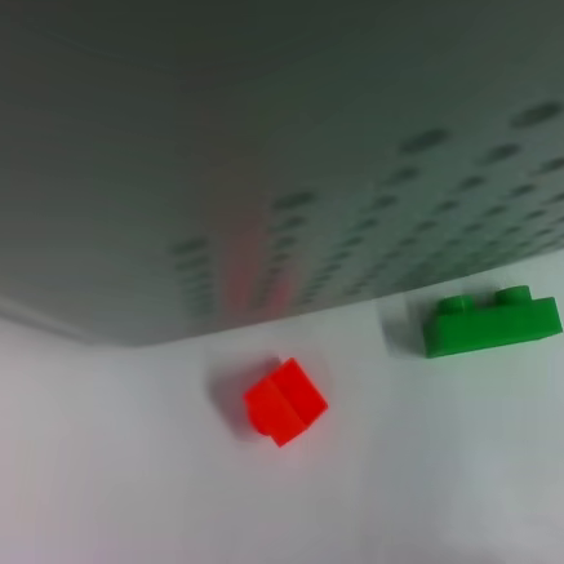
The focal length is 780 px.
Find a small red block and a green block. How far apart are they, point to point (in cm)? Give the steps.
Small red block: at (284, 403), depth ≈ 18.7 cm
Green block: at (460, 325), depth ≈ 19.7 cm
Offset in the image plane ≈ 4.7 cm
Depth offset = 19.7 - 18.7 = 1.0 cm
Total distance = √(offset in the image plane² + depth offset²) = √(4.7² + 1.0²) = 4.8 cm
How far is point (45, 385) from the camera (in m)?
0.193
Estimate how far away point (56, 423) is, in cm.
19.2
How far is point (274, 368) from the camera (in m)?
0.201
